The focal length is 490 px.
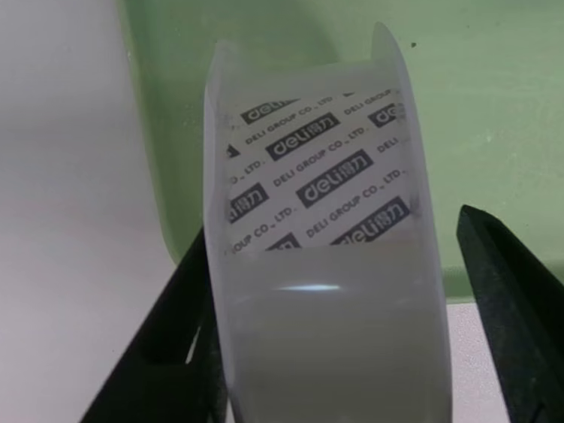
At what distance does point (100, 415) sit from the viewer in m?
0.077

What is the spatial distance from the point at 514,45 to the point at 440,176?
4.7 cm

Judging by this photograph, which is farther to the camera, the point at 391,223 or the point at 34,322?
the point at 34,322

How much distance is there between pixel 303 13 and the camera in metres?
0.158

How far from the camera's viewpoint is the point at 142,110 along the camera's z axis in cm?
17.3

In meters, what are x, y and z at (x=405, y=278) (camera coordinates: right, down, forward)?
(0.019, 0.011, 0.075)

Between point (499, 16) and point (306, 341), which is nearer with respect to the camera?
point (306, 341)

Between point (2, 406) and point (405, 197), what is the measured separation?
221mm

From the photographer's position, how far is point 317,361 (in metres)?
0.080

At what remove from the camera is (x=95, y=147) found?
0.592ft

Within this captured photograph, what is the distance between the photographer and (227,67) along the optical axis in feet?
0.538

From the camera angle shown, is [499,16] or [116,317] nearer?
[499,16]

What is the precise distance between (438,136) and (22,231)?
0.160m

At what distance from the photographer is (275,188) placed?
0.081m

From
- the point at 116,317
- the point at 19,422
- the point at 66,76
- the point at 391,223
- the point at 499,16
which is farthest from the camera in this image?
the point at 19,422

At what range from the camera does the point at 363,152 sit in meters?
0.082

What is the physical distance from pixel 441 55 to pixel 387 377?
0.380ft

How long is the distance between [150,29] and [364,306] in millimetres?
129

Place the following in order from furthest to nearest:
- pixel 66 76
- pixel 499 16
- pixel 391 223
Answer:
pixel 66 76
pixel 499 16
pixel 391 223

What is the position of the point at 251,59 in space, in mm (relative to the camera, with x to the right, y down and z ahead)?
(-10, -50, 164)

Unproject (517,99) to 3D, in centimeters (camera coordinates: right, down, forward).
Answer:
(7.8, -3.7, 15.7)

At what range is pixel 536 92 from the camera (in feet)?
0.510
